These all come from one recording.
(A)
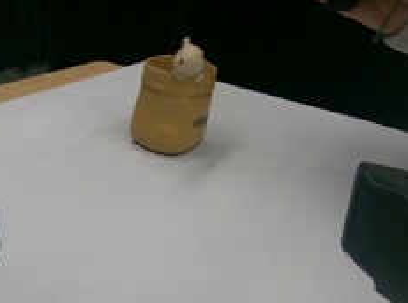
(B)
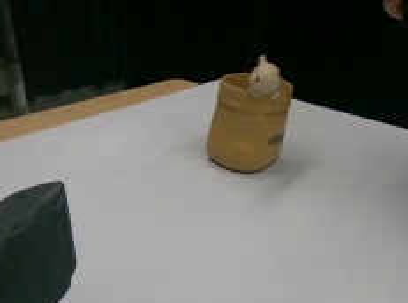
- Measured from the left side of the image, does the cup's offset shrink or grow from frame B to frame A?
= shrink
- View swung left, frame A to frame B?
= yes
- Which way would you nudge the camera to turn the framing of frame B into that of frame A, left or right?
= right
